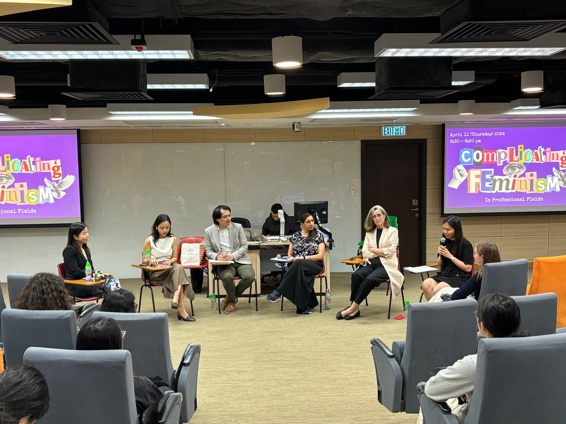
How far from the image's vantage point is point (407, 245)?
8.82 m

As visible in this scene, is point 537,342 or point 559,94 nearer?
point 537,342

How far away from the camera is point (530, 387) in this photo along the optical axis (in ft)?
6.48

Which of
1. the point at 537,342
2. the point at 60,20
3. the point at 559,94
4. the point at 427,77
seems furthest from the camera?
the point at 559,94

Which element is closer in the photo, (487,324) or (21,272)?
(487,324)

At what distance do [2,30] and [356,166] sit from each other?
21.1 ft

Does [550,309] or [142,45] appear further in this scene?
[142,45]

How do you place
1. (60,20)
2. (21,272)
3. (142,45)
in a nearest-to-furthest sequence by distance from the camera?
(60,20) < (142,45) < (21,272)

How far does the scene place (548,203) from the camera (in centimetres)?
870

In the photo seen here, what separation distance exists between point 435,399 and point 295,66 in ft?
9.76

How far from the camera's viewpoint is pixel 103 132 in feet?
27.1

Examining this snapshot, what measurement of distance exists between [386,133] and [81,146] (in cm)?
554

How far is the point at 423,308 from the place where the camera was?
8.99ft

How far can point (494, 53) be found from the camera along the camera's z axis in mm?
4059

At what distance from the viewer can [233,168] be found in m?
8.42

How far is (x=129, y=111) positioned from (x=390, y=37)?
4.03 metres

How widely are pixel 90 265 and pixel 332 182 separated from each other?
4.75 metres

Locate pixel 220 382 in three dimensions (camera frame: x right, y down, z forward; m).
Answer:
(-0.54, 1.47, 3.97)

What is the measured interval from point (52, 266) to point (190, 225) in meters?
2.55

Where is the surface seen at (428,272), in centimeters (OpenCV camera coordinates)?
(251, 104, 793)

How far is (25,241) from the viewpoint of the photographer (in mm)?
8211

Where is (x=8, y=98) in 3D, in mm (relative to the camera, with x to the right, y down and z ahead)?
(-3873, -1605, 6488)

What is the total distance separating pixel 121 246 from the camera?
8375 millimetres
